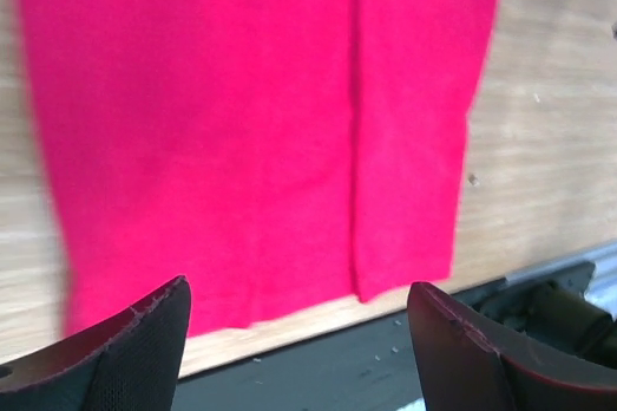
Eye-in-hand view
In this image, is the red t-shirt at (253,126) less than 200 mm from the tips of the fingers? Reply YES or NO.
YES
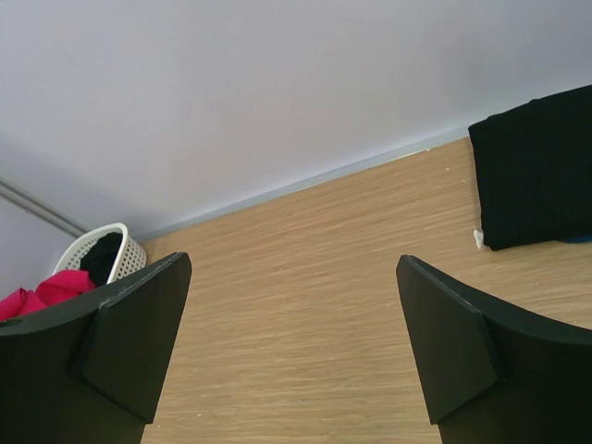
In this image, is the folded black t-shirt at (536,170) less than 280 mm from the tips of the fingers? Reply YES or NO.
NO
